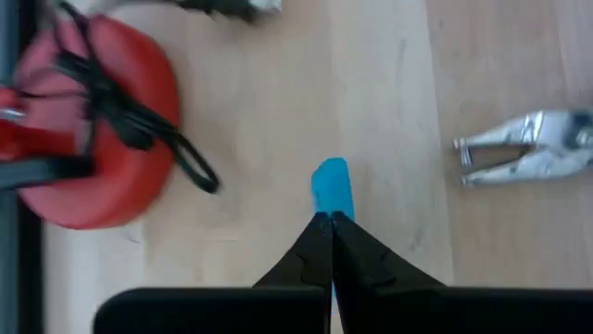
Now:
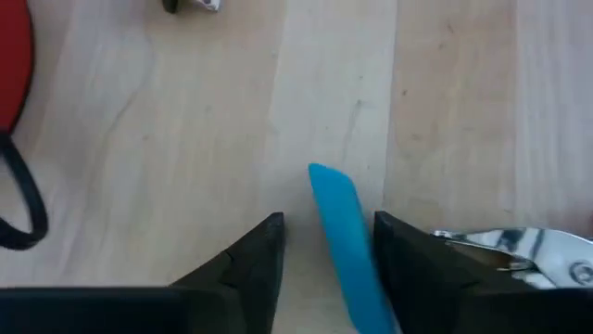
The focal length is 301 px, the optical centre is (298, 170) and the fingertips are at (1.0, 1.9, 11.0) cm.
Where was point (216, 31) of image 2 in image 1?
[284, 29]
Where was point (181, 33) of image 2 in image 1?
[260, 38]
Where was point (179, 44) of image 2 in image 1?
[261, 46]
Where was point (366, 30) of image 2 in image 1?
out of view
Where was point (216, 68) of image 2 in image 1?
[290, 55]
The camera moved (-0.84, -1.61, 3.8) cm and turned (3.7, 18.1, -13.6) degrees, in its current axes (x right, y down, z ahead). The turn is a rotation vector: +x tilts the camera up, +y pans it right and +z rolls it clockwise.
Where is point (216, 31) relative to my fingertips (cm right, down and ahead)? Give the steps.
Same point in image 1: (284, 29)
Lens distortion: small
Corrected for the turn = (284, 29) rotated by (-3.7, -18.1, 13.6) degrees = (220, 35)
Disparity in x = 220 - 216 = 4 px, too small to triangulate
Estimated depth ≈ 11.6 cm
Right of the camera = (x - centre x) · depth / focal length = (216 - 298) · 11.6 / 301 = -3.2 cm
Down from the camera = (y - centre y) · depth / focal length = (31 - 170) · 11.6 / 301 = -5.4 cm
From the fingertips = (right, down, depth) - fingertips = (-3.2, -5.4, 11.6) - (1.0, 1.9, 11.0) = (-4.2, -7.3, 0.6) cm
Between the fingers? no
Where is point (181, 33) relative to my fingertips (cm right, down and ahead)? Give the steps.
Same point in image 1: (260, 38)
Lens distortion: small, but there's too little parallax to triangulate reliably
Estimated depth ≈ 11.6 cm
Right of the camera = (x - centre x) · depth / focal length = (181 - 298) · 11.6 / 301 = -4.5 cm
Down from the camera = (y - centre y) · depth / focal length = (33 - 170) · 11.6 / 301 = -5.3 cm
From the fingertips = (right, down, depth) - fingertips = (-4.5, -5.3, 11.6) - (1.0, 1.9, 11.0) = (-5.5, -7.2, 0.6) cm
Between the fingers? no
